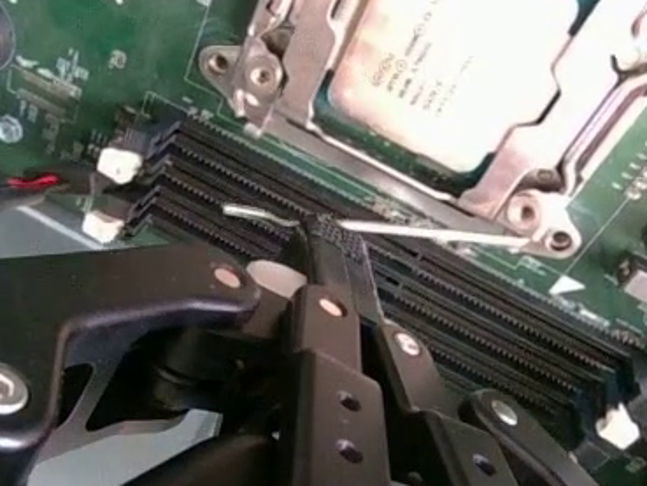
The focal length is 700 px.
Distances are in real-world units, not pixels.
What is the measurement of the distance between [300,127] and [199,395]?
8.3cm

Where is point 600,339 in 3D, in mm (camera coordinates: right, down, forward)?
(70, 25, 181)

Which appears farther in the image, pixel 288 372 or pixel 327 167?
pixel 327 167

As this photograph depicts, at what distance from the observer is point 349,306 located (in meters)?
0.129

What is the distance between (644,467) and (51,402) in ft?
0.605

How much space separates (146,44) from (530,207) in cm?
10.2

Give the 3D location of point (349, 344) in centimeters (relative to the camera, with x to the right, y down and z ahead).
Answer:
(0.4, 1.7, 11.5)

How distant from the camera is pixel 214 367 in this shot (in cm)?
10.9

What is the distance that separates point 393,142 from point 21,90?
0.104 meters

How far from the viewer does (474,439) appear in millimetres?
100

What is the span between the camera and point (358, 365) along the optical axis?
110 millimetres

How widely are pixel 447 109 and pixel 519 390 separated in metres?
0.084

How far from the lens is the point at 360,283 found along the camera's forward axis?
0.143 meters

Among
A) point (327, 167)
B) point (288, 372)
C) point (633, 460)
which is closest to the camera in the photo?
point (288, 372)

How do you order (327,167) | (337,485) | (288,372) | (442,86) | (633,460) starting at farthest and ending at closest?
(633,460), (327,167), (442,86), (288,372), (337,485)

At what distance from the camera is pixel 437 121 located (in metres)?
0.159

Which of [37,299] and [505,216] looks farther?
[505,216]

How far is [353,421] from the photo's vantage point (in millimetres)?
89

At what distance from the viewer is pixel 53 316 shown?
84 mm

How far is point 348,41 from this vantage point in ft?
0.515

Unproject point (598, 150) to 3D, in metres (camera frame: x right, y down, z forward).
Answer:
(0.059, -0.020, 0.157)

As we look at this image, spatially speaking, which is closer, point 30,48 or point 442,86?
point 442,86

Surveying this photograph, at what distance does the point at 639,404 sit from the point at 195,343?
0.117 m
